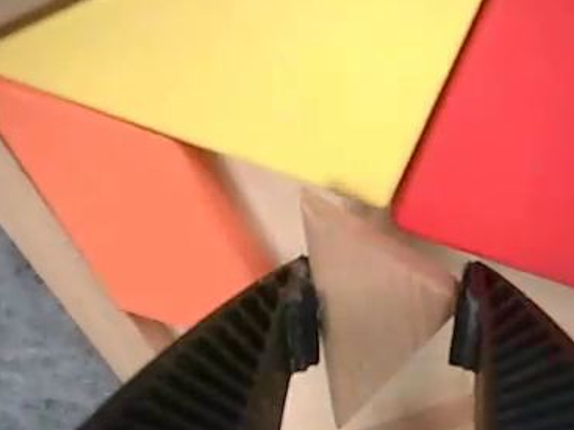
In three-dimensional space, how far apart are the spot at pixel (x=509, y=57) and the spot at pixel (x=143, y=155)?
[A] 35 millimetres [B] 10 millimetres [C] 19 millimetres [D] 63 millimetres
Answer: D
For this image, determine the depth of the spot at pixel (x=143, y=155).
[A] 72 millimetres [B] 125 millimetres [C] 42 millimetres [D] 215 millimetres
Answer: B
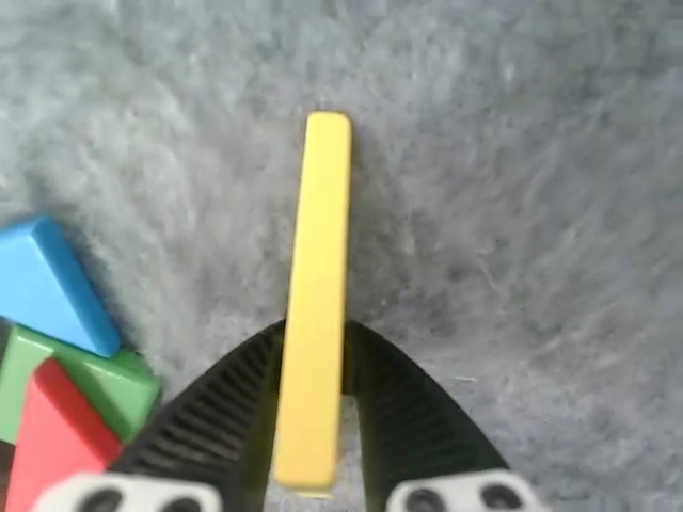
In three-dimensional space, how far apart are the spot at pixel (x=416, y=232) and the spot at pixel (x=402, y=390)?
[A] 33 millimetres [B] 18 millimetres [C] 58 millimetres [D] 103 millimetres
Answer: A
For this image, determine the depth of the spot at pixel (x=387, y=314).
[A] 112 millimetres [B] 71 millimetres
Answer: A
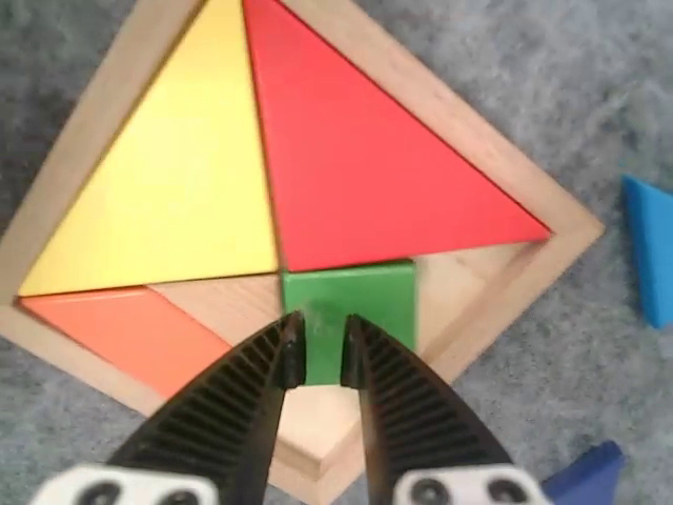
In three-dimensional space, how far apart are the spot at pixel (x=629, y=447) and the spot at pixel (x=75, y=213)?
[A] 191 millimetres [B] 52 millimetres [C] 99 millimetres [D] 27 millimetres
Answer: A
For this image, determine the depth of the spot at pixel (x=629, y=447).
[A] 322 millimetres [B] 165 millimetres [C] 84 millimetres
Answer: B
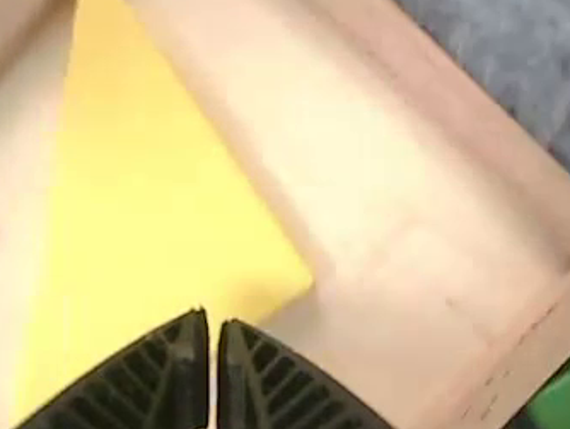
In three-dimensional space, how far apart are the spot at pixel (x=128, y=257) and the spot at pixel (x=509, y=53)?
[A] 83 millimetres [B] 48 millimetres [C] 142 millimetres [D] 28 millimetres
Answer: A
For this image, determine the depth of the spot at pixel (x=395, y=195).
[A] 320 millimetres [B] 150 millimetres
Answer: B
